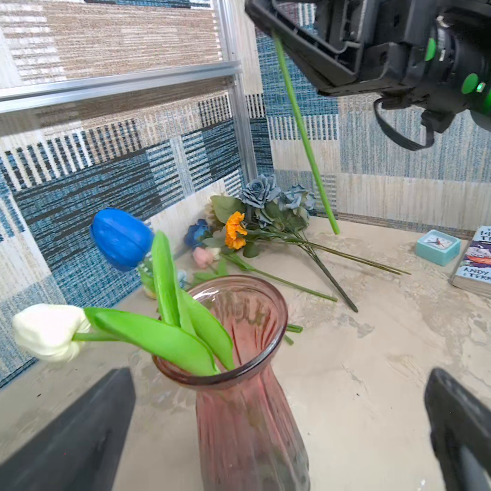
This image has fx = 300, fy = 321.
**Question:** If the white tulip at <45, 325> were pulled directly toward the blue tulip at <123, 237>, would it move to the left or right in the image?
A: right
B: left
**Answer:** A

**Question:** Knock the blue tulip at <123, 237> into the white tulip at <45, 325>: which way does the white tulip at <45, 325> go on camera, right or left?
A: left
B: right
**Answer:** A

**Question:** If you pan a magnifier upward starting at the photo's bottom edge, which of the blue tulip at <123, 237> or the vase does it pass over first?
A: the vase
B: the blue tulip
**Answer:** A

